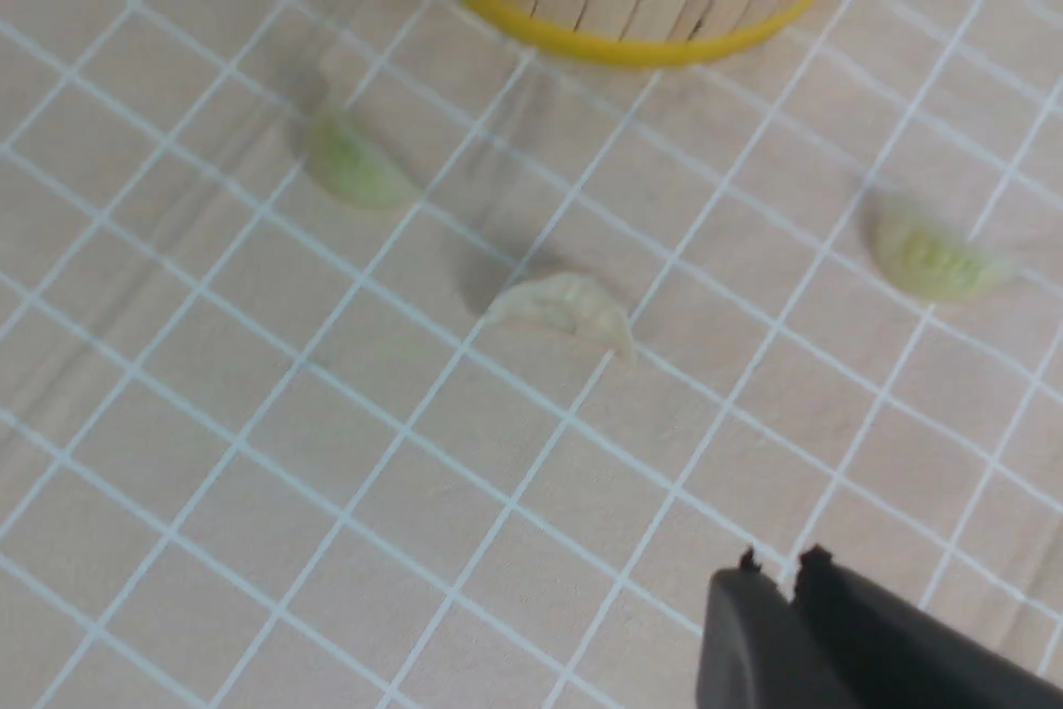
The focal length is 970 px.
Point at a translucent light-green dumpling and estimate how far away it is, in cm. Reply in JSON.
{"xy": [353, 168], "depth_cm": 39.7}
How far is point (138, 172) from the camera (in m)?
0.391
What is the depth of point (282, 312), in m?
0.380
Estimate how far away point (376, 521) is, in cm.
36.1
